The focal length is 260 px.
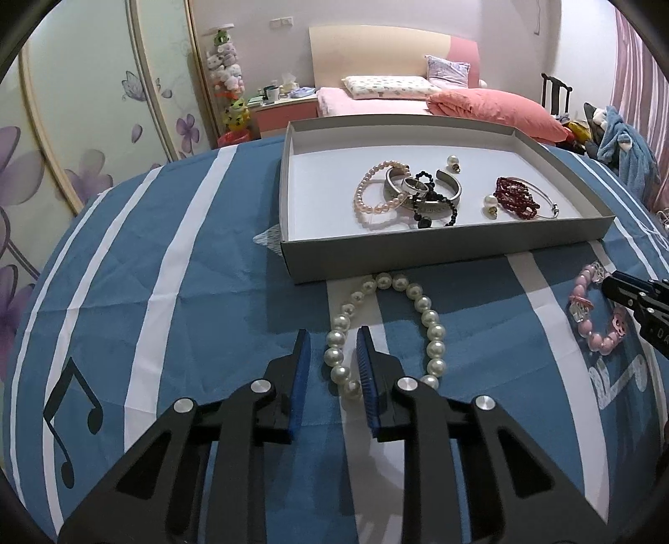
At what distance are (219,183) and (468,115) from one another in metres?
1.19

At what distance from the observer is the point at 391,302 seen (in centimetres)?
14.3

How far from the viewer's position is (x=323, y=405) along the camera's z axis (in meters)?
0.11

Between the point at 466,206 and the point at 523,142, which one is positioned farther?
the point at 523,142

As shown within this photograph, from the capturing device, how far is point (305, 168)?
24.4 cm

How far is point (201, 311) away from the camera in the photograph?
146 mm

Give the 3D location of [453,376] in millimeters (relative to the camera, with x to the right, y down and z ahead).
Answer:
(60, 52, 112)

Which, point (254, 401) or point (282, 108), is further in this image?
point (282, 108)

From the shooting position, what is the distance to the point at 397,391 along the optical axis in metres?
0.07

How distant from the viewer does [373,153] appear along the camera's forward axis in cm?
26.0

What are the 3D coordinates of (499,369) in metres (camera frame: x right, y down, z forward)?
(0.089, 0.052, 0.110)

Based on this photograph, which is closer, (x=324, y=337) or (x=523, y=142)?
(x=324, y=337)

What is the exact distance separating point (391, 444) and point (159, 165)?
4.967 ft

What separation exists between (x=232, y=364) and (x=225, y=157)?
0.27 meters

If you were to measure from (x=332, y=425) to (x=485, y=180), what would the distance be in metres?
0.26

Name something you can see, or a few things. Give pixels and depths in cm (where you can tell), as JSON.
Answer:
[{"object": "white pearl bracelet", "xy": [431, 322]}, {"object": "grey tray", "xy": [439, 251], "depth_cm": 14.5}]

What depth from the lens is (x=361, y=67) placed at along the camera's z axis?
1.56 metres

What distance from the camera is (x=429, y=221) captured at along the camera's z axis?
0.560 ft
